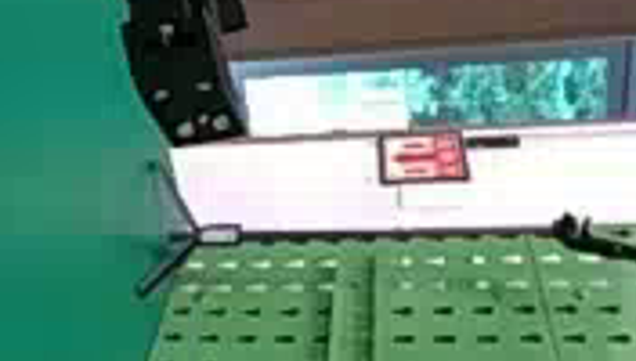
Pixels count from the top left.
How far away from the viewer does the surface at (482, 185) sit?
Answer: Its depth is about 1.474 m.
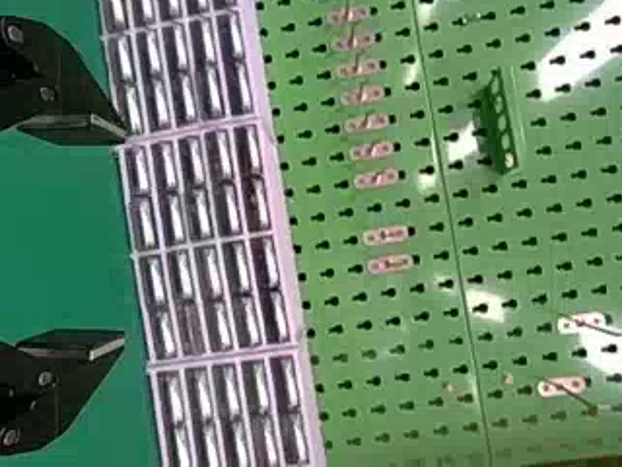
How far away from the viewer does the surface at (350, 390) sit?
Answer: Its depth is about 0.735 m.
